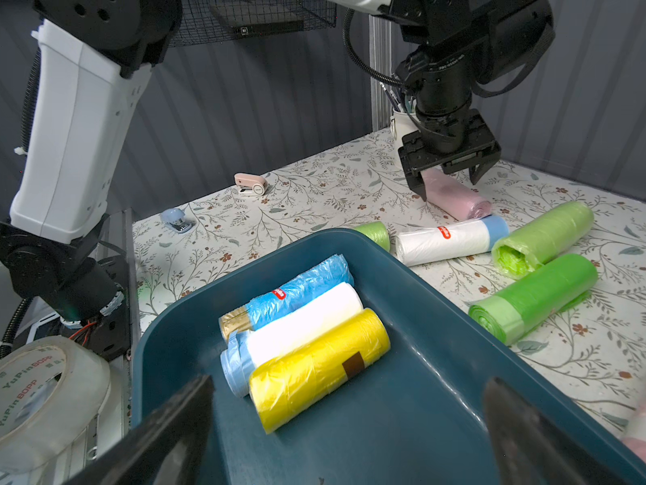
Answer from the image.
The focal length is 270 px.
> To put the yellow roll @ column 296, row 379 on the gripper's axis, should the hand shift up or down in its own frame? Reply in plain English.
To aim directly at the yellow roll @ column 296, row 379, the end effector must shift, in its own frame, down.
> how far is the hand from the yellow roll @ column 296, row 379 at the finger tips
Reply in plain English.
The straight-line distance between the gripper tips and the yellow roll @ column 296, row 379 is 6 in.
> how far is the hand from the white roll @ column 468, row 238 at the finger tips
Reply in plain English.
The straight-line distance between the gripper tips and the white roll @ column 468, row 238 is 12 in.
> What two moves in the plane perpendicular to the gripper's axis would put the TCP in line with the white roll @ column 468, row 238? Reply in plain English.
The sideways and vertical offset from the gripper's axis to the white roll @ column 468, row 238 is 6 in right and 3 in down.
